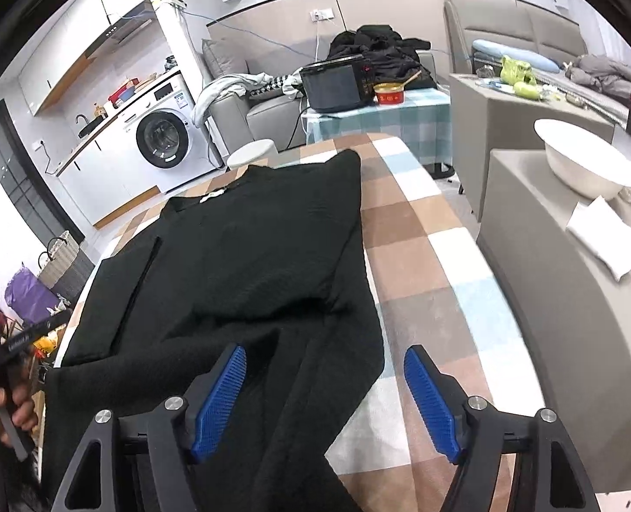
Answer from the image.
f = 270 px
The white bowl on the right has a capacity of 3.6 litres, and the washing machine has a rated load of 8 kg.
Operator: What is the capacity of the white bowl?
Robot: The white bowl has a capacity of 3.6 litres.
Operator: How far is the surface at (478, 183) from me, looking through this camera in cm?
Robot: The surface at (478, 183) sits 64.5 cm from the camera.
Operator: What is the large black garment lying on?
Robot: It is lying on a table covered with a checked cloth.
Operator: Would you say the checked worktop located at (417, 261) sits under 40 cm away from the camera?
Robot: Yes
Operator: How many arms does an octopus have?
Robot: An octopus has eight arms.
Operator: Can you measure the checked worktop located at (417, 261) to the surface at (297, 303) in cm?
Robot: The surface at (297, 303) lies at a distance from the checked worktop located at (417, 261) of about 12.1 cm.
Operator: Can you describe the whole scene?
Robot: A black garment is spread out on a table with a checked cover, with two dark gripper fingers with blue pads in front of it. Behind it are a grey sofa with clothes on it and a kitchen area with white cabinets and a washing machine. On the right, grey surfaces hold a white bowl and other items.
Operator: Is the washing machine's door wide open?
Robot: No, it is closed.
